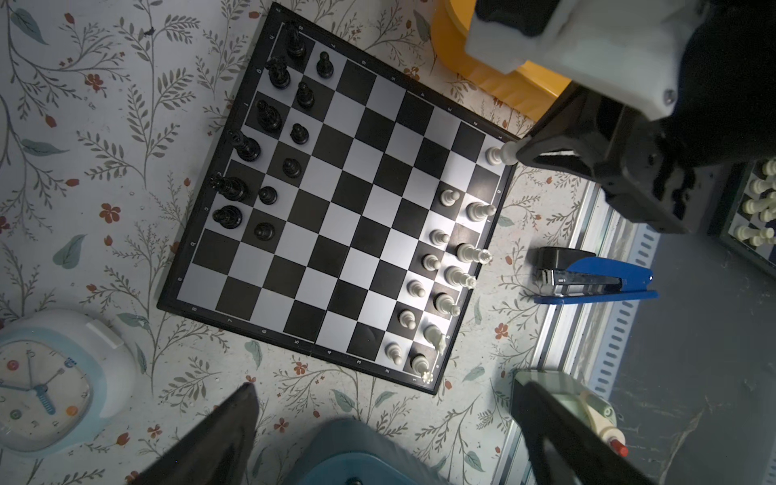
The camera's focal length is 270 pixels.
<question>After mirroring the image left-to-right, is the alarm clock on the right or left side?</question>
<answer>right</answer>
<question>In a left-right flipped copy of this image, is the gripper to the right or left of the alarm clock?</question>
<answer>left</answer>
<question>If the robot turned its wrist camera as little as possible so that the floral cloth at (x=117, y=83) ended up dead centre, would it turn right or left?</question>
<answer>left</answer>
